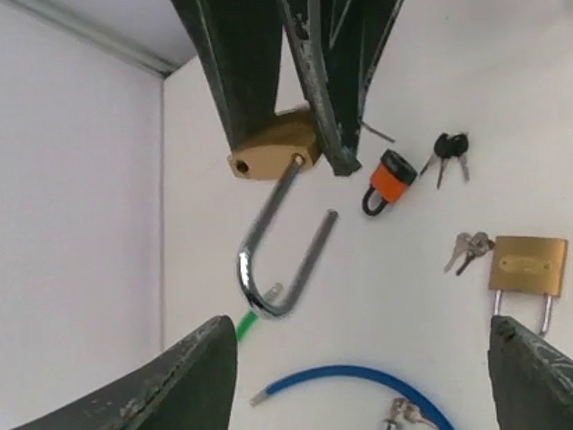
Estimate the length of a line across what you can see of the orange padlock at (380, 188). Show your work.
Real span ~ 7.4 cm
Edge pixels: (363, 209), (405, 160)
Apparent span = sqrt((405 - 363)**2 + (209 - 160)**2) = 65 px
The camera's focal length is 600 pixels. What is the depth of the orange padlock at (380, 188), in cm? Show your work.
Depth = focal length * real span / apparent span = 600 * 7.4 / 65 = 68.3 cm
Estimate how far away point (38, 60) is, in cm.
88.3
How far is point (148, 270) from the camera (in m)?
0.925
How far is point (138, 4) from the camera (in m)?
0.931
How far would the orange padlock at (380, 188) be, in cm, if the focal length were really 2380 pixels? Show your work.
Depth = focal length * real span / apparent span = 2380 * 7.4 / 65 = 271.0 cm
